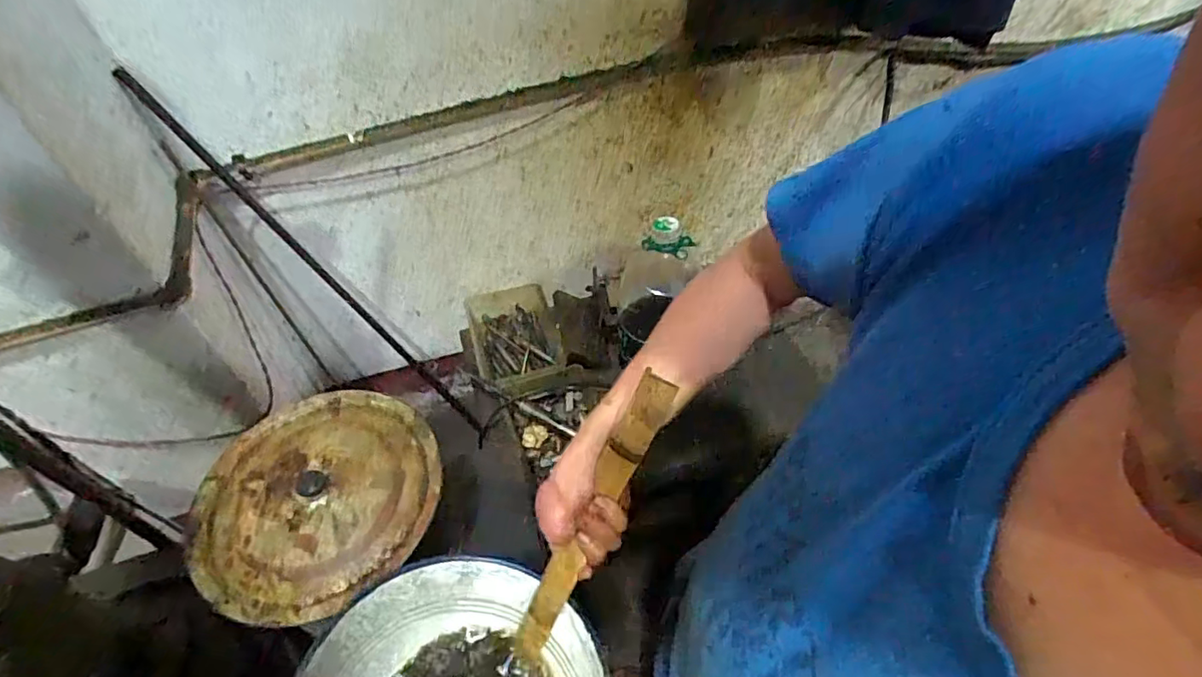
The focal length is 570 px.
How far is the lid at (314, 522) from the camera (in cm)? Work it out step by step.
Edge pixels: (189, 509), (437, 507)
Real size ≈ 26.7 cm
Apparent size = √((437 - 189)² + (509 - 507)²) = 248 px
Depth = focal length × real size / apparent size = 570 × 26.7 / 248 = 61.4 cm
